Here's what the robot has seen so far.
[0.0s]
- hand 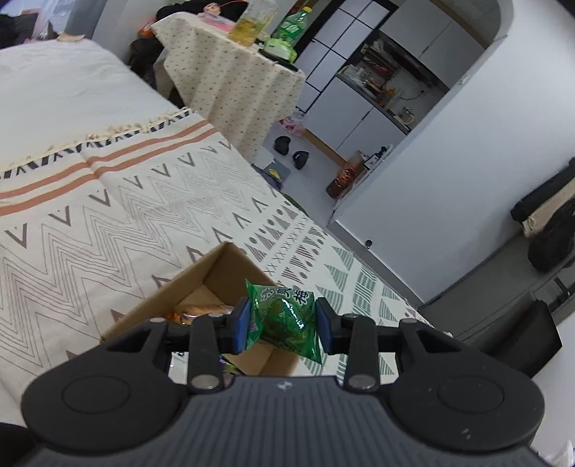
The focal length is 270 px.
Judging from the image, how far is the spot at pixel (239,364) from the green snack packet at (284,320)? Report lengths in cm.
about 22.9 centimetres

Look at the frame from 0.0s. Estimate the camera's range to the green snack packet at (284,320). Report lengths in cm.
about 13.3 centimetres

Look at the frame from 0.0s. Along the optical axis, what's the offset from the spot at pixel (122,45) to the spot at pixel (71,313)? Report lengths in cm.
about -73.6 centimetres

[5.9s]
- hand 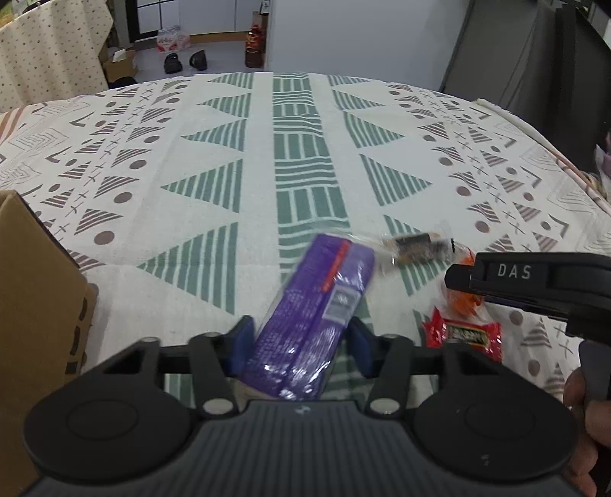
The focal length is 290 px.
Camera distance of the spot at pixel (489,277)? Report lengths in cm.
about 11.8 centimetres

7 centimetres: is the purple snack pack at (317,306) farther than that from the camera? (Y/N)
Y

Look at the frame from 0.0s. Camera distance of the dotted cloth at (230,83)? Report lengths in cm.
about 69.5 centimetres

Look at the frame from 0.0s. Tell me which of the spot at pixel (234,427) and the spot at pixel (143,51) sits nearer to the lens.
the spot at pixel (234,427)

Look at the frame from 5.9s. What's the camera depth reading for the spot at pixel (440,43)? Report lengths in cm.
about 101.0 centimetres

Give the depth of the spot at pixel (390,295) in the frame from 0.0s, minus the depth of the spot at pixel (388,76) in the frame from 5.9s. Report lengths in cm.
-52.0 centimetres

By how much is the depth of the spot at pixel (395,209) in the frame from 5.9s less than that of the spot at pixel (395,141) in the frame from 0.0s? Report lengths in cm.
212.4 centimetres

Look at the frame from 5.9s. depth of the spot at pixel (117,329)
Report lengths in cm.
about 14.6 centimetres

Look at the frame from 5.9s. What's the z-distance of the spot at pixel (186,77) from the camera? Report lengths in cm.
about 36.0 centimetres

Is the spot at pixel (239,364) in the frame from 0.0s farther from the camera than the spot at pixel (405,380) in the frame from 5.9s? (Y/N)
Y

